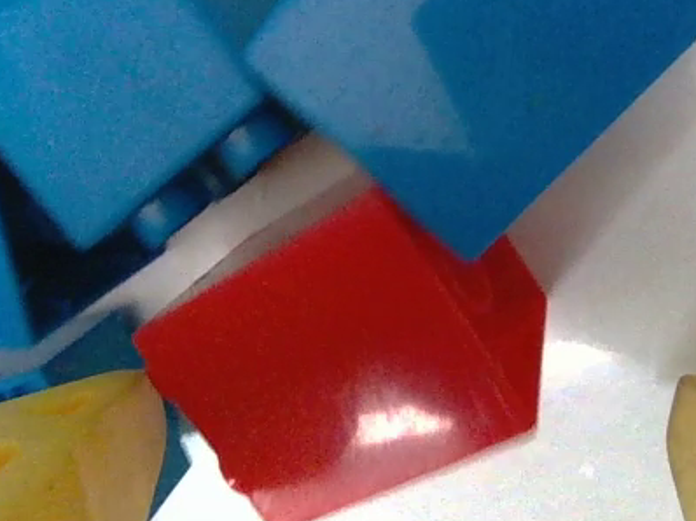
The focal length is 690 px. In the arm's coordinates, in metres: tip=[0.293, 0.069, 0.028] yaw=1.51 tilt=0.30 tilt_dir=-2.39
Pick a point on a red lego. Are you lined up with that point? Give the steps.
Red lego: pixel (359, 355)
Going straight down, the gripper lands at: (417, 408)
Offset right in the picture ≈ -0.003 m
Offset up in the picture ≈ 0.017 m
Picture right, in the arm's axes = (cos(yaw), sin(yaw)) = (cos(1.51), sin(1.51)) = (0.061, 0.998)
Picture up, in the arm's axes = (-sin(yaw), cos(yaw)) = (-0.998, 0.061)
Move = offset right · picture right + offset up · picture up = -0.003 · (0.061, 0.998) + 0.017 · (-0.998, 0.061) = (-0.017, -0.002) m
Goal = tip + move = (0.293, 0.069) + (-0.017, -0.002) = (0.276, 0.067) m
Length of the move = √((-0.017)² + (-0.002)²) = 0.017 m
Lined up (within 0.02 m)? 0.017 < 0.02, so yes
